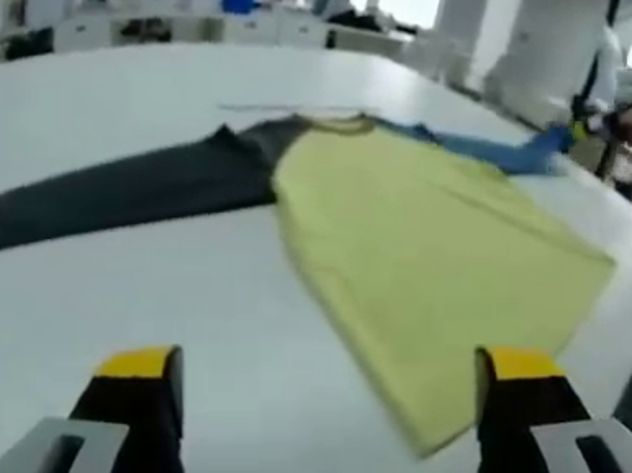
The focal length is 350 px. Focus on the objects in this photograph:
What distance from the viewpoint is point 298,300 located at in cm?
23.4

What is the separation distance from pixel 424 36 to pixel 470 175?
2.514 metres

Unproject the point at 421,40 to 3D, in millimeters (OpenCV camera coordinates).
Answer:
(840, -1550, 2360)

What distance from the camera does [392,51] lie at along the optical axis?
2.665 meters

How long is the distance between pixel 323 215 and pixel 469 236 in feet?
0.486

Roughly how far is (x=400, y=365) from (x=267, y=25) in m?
2.487

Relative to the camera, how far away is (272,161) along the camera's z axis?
0.372m

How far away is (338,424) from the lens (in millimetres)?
168

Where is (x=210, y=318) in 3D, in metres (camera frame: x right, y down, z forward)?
(-0.066, 0.052, 0.209)

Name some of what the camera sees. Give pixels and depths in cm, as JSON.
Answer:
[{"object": "garment", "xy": [428, 249], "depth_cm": 29.8}]

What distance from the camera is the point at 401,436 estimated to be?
0.166 meters

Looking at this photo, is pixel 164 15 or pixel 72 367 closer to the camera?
pixel 72 367

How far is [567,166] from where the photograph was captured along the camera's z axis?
61.5 cm

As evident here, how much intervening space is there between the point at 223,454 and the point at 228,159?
0.293 metres

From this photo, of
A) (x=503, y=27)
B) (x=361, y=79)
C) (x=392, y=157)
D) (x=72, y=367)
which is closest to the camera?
(x=72, y=367)

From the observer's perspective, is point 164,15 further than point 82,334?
Yes

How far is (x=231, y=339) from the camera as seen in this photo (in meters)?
0.200

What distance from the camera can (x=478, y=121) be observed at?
704 millimetres
